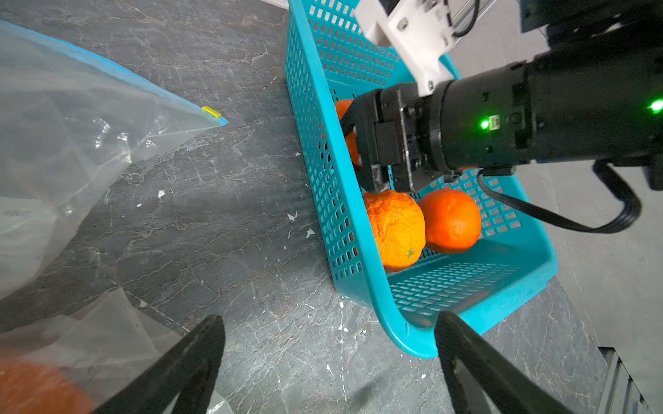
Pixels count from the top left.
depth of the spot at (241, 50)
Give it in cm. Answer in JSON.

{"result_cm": 29.1}

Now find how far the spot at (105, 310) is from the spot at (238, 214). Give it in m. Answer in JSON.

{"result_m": 0.104}

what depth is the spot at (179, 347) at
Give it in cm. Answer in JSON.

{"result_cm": 7.7}

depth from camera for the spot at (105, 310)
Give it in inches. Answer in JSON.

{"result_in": 6.0}

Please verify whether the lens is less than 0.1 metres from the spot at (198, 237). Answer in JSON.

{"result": false}

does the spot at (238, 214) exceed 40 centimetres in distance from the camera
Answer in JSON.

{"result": false}

